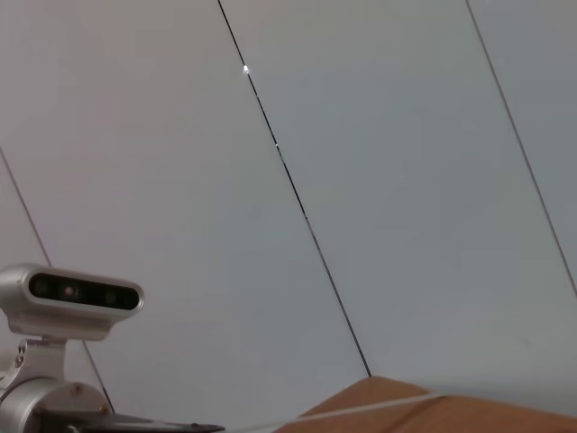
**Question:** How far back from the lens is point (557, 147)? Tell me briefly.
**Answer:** About 652 mm from the camera.

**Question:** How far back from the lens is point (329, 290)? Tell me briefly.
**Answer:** About 763 mm from the camera.

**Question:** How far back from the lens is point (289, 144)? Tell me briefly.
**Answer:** About 735 mm from the camera.

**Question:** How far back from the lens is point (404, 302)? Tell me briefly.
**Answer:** About 747 mm from the camera.

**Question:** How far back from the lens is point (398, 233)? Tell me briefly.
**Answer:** About 729 mm from the camera.

